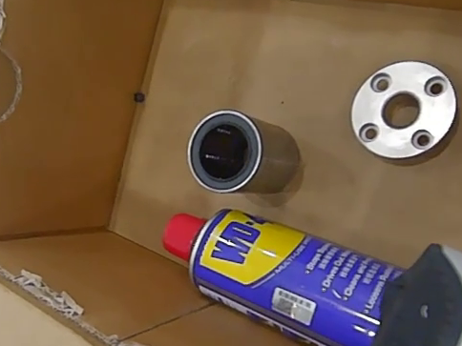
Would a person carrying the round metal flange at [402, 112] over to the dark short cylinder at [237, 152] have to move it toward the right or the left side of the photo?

Left

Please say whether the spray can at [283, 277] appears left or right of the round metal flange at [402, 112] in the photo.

Left

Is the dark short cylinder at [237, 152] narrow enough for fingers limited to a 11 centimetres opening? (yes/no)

Yes

